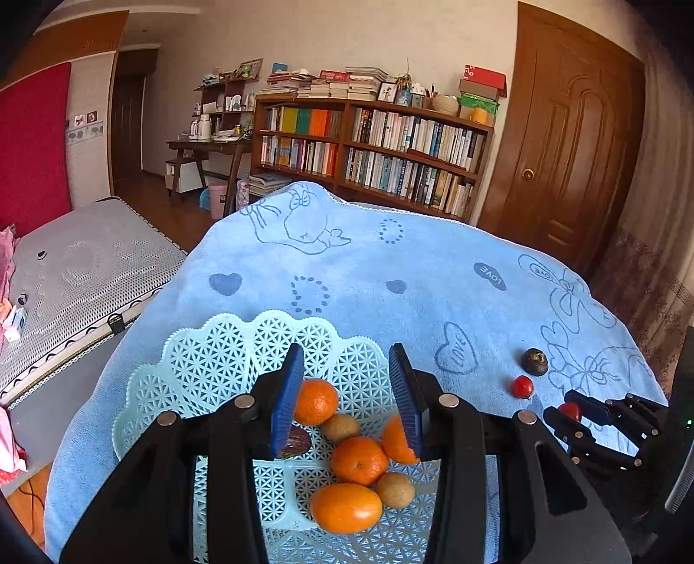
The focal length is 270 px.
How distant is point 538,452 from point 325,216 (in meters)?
0.452

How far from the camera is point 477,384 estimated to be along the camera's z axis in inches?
9.73

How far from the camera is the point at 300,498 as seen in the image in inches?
5.30

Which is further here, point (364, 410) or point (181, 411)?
point (364, 410)

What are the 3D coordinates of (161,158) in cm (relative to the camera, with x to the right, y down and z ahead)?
(-289.5, -199.6, 314.0)

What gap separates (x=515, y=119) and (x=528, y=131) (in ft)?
0.323

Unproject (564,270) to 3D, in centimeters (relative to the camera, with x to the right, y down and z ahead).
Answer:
(55.7, -3.5, 50.7)

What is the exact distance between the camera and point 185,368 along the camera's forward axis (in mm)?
155

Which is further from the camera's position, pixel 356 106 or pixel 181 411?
pixel 356 106

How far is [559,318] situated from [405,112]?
4.283ft

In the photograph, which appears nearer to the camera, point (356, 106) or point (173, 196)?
point (356, 106)

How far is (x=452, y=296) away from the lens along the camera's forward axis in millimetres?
368

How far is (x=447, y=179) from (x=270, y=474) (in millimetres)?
1428

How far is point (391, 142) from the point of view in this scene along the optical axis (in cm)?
132.4

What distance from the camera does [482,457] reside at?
50 millimetres

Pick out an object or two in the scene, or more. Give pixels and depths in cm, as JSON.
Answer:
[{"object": "pale green lattice basket", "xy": [208, 365], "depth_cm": 17.2}]

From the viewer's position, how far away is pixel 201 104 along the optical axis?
199.1cm

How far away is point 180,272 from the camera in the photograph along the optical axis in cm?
25.6
